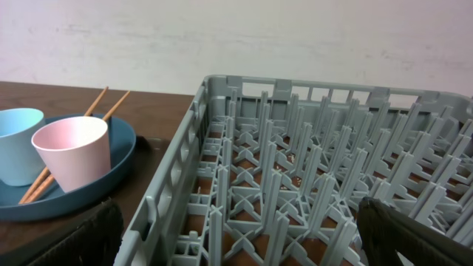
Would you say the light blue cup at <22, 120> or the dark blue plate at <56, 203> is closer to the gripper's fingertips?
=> dark blue plate
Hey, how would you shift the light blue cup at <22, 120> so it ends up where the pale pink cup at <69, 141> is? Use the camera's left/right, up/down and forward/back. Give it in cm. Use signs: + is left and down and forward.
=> (-7.0, 2.7, -1.1)
